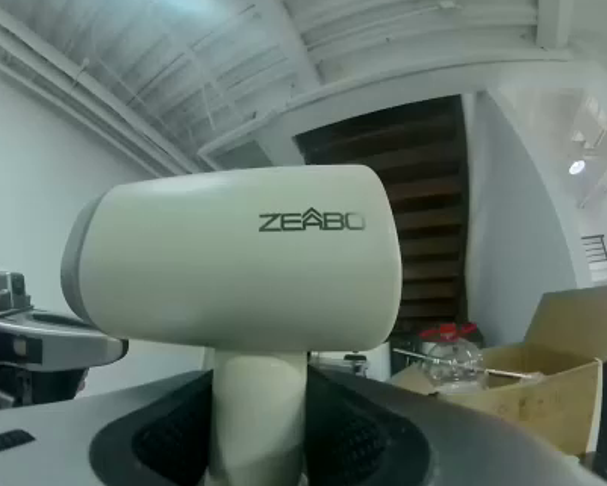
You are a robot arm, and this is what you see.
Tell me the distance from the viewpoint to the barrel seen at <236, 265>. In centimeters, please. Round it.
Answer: about 7 centimeters
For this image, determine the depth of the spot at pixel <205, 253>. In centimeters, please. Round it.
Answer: about 7 centimeters
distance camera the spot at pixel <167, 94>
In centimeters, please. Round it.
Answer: about 147 centimeters
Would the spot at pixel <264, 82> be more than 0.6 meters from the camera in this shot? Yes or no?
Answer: yes
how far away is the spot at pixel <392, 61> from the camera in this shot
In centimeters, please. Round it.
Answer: about 124 centimeters
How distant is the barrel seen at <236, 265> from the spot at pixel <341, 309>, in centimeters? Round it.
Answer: about 4 centimeters
